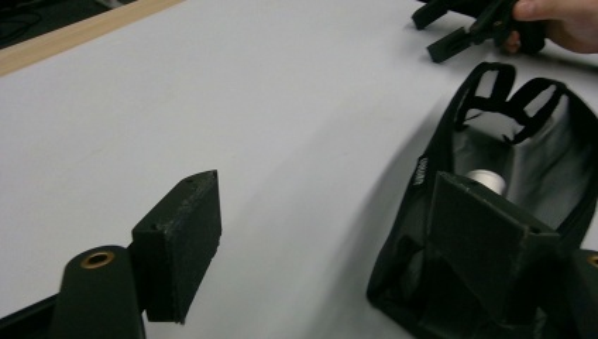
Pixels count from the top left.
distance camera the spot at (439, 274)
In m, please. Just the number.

0.125

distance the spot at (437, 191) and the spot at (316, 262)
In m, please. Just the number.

0.115

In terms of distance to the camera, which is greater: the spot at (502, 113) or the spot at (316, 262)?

spot at (502, 113)

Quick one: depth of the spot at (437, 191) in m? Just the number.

0.094

